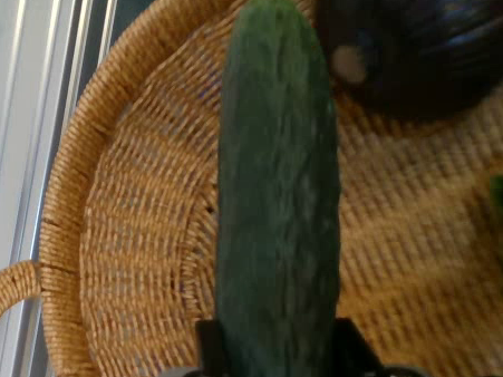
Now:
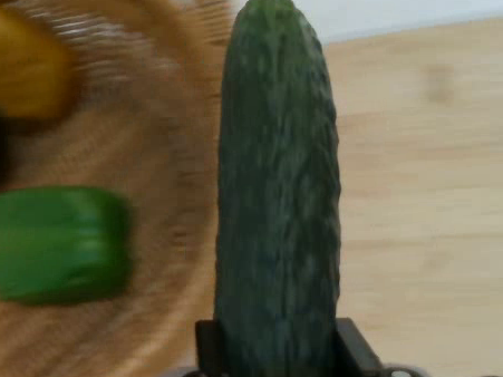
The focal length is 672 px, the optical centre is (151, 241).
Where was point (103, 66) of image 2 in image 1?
out of view
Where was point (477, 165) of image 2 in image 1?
out of view
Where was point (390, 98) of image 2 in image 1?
out of view
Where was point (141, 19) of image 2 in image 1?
out of view
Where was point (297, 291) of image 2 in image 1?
moved
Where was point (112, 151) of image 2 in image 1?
out of view
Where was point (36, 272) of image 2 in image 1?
out of view
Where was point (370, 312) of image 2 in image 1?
out of view
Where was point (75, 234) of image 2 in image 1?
out of view
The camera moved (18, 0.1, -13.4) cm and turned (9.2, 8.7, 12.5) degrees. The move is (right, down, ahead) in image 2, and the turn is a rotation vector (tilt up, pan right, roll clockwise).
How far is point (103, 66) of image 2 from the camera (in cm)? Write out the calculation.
In image 1: out of view, so can't triangulate
Depth ≈ 42.2 cm
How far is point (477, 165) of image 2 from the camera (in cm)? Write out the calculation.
In image 1: out of view, so can't triangulate
Depth ≈ 34.9 cm
